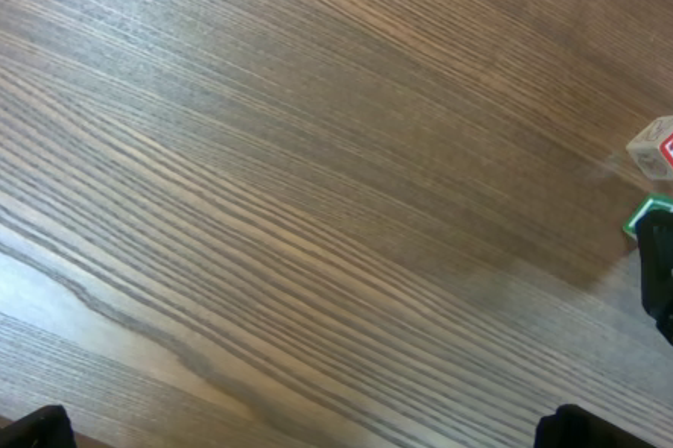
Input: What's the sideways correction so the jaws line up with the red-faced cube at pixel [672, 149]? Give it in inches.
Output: Around 8.6 in right.
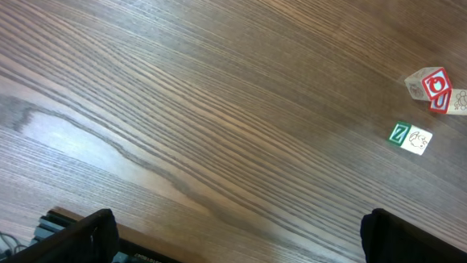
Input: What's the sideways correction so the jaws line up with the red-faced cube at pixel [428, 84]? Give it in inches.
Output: Around 8.5 in right.
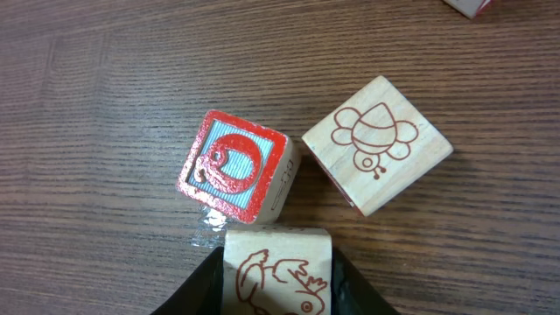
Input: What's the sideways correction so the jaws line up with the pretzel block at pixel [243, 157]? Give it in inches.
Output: Around 0.4 in left.
